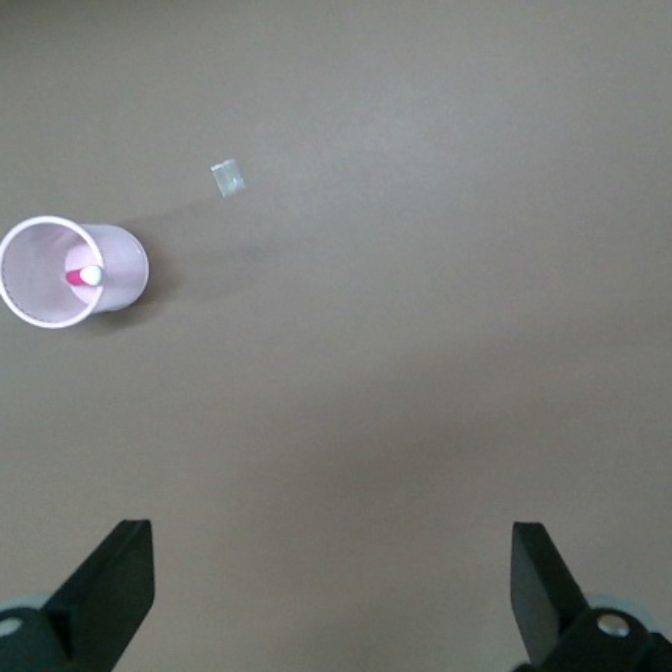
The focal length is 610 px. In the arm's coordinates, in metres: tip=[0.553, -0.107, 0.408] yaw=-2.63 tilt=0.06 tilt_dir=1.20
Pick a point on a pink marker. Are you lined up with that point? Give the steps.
Pink marker: pixel (91, 276)
Going straight down, the gripper lands at: (382, 313)
Gap right in the picture ~ -0.216 m
Gap up in the picture ~ 0.048 m
Picture right, in the arm's axes = (cos(yaw), sin(yaw)) = (cos(-2.63), sin(-2.63)) = (-0.872, -0.490)
Picture up, in the arm's axes = (-sin(yaw), cos(yaw)) = (0.490, -0.872)
Move = gap right * picture right + gap up * picture up = -0.216 * (-0.872, -0.490) + 0.048 * (0.490, -0.872) = (0.212, 0.064) m
New position = tip + move = (0.553, -0.107) + (0.212, 0.064) = (0.765, -0.043) m
Distance to move = sqrt(0.212**2 + 0.064**2) = 0.221 m
Lined up (within 0.02 m)? 0.221 >= 0.02, so no
